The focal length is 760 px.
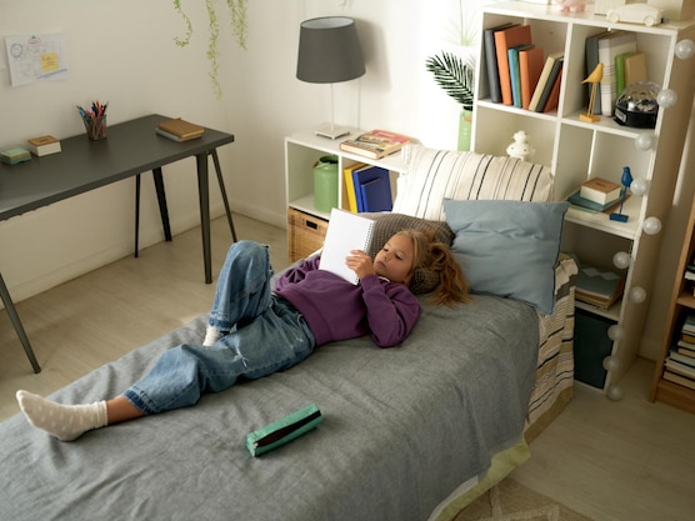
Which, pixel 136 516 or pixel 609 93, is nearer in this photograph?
pixel 136 516

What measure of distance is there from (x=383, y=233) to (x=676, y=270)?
3.64 feet

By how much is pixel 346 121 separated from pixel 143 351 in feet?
6.02

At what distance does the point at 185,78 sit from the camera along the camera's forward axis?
12.6ft

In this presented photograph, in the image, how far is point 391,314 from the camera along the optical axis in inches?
85.4

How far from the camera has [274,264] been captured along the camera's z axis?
369 cm

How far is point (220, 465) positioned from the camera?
1.72 metres

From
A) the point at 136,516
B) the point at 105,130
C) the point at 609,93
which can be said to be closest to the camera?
the point at 136,516

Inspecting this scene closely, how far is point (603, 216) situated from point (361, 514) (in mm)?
1412

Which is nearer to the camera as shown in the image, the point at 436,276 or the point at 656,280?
the point at 436,276

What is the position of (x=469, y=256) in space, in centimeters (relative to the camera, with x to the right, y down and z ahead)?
(39, -1, 247)

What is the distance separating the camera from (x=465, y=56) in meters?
3.08

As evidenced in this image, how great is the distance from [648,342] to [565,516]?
0.99m

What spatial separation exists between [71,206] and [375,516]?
2.34m

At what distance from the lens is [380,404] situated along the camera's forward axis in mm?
1939

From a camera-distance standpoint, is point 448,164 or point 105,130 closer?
point 448,164

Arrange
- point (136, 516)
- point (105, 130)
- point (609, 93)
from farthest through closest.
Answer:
point (105, 130) → point (609, 93) → point (136, 516)

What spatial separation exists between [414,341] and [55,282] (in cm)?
204

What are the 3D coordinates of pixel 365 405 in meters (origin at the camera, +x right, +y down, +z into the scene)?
(0.05, 0.37, 1.93)

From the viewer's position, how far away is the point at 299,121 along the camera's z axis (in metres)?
3.81

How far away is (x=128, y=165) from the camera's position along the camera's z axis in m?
3.00

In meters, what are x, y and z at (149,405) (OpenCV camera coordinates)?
(-0.49, 0.36, 1.88)

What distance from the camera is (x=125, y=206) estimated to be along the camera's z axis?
12.3ft
